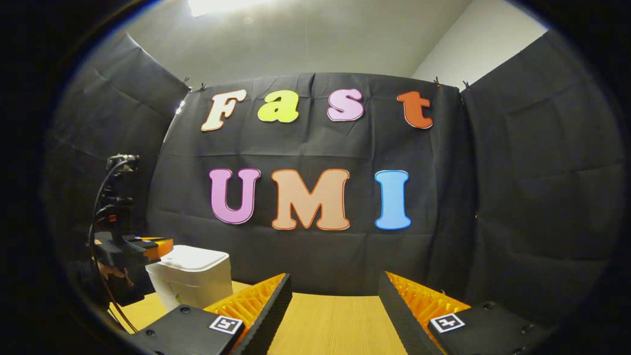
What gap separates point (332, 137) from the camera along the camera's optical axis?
3.077 feet

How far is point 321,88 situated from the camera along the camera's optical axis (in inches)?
41.90

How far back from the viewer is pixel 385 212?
0.780 m

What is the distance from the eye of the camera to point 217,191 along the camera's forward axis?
3.155 feet

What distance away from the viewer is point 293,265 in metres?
0.805

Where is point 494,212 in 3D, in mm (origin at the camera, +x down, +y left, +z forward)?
(139, -768, 595)

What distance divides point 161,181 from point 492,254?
187.3cm

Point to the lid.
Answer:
(192, 259)

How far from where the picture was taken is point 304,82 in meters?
1.105

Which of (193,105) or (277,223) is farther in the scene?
(193,105)

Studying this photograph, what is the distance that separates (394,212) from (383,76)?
3.021ft

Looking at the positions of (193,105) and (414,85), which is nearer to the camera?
(414,85)

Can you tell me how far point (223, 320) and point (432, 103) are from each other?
1.253 metres

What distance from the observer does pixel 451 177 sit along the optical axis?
77.0 centimetres

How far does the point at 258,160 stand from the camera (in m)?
0.966

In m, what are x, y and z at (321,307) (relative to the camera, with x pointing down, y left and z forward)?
(0.532, -0.011, 0.581)

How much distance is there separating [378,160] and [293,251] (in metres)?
0.594

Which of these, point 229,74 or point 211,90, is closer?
point 211,90
